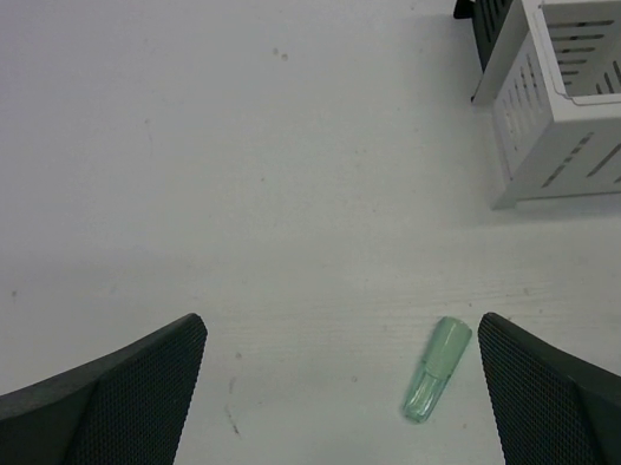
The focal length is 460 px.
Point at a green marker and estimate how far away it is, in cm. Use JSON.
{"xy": [452, 334], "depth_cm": 35.9}
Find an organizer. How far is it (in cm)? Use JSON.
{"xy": [599, 98], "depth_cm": 28.3}
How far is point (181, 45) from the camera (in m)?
0.44
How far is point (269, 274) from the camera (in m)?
0.38
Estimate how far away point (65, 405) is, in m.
0.08
